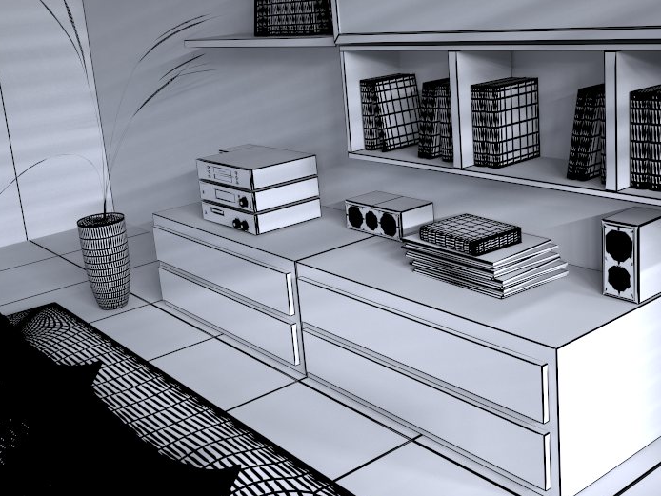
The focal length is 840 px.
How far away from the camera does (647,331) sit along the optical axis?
2415mm

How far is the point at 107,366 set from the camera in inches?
80.6

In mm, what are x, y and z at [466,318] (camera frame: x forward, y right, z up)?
(2393, 383, -197)

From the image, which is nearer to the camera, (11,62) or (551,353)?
(551,353)

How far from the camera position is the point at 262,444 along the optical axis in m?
1.64

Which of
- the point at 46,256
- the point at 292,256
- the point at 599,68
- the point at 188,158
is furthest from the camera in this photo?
the point at 46,256

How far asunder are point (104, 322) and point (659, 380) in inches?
95.4

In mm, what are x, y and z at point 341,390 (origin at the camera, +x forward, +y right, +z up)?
(2995, 38, -500)

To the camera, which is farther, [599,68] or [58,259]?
[58,259]

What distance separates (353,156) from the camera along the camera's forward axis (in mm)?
3043

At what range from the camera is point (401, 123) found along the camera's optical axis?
9.91ft

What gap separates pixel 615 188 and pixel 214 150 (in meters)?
2.61

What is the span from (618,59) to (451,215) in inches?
43.6

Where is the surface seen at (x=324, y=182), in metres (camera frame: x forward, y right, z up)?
(3.71, -0.03, 0.29)

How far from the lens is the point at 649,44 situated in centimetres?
202

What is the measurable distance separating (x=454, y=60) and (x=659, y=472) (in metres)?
1.32

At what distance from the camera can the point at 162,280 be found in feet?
12.9

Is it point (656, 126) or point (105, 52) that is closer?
point (656, 126)

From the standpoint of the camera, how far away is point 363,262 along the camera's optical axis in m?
2.95

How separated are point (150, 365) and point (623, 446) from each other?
53.4 inches

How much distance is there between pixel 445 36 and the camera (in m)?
2.50

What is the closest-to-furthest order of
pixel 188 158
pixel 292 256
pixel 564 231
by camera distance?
pixel 564 231 → pixel 292 256 → pixel 188 158

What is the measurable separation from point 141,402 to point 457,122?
1.31 m
